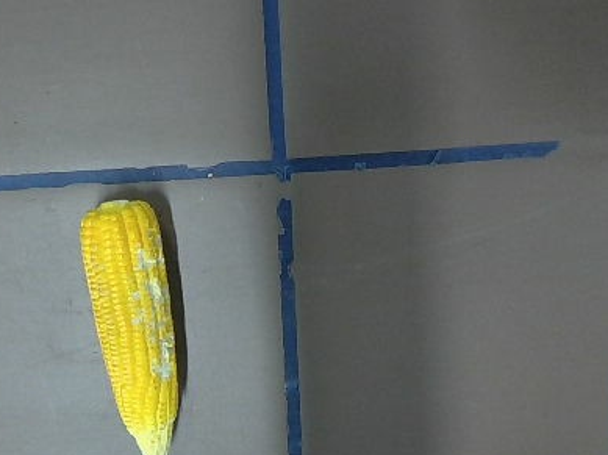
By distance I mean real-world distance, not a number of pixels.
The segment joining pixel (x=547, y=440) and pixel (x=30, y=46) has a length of 17.9 inches.
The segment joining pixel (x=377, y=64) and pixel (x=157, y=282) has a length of 7.9 inches.
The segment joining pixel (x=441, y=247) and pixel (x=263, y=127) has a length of 5.8 inches.
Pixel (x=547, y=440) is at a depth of 21.4 inches.
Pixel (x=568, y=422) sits 21.3 inches from the camera.
